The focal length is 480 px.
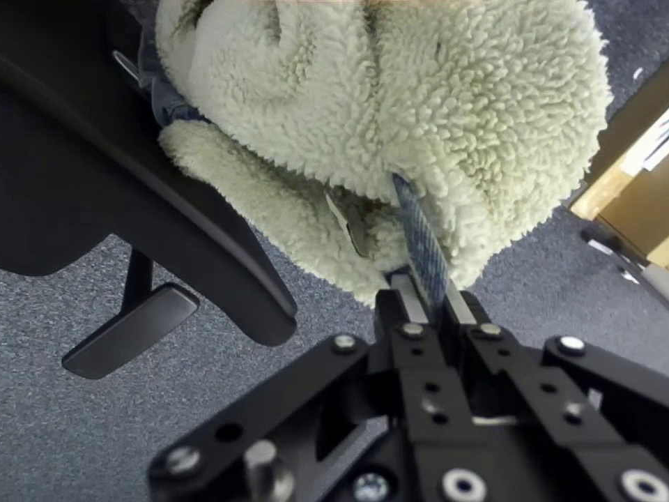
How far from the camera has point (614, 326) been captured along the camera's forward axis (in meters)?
2.765

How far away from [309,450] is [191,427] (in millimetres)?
2366

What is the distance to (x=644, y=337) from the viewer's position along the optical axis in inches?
116.57

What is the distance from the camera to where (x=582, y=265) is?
2.261 m

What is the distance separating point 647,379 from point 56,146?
0.299 metres

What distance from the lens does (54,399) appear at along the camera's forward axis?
185.1cm

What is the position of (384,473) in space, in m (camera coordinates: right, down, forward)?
(0.008, 0.038, 0.081)

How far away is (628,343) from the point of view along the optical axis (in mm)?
2957

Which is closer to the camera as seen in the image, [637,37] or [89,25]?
[89,25]

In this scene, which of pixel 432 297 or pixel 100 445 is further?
pixel 100 445

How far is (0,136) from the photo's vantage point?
26.1 centimetres

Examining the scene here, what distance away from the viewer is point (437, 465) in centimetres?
7.4

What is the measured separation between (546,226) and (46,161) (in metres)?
2.021

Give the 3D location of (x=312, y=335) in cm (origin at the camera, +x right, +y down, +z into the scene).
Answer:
(-9.3, 36.2, 203.5)

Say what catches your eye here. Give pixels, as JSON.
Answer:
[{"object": "garment", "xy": [511, 105]}, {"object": "narrow denim strip", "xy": [419, 237]}]

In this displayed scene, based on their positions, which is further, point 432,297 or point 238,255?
point 238,255

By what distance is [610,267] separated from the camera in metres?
2.337

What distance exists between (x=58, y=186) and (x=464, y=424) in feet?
0.930
